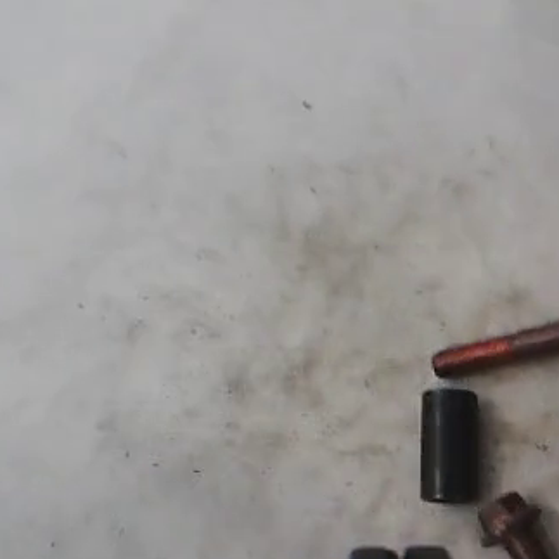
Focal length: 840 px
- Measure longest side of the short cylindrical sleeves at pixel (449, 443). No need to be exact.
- 4 cm.
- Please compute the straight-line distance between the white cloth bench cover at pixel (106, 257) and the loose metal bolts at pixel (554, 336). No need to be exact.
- 19 cm.
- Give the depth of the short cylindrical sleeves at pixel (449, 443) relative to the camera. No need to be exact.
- 26 cm.
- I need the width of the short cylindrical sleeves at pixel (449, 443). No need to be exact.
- 2 cm.
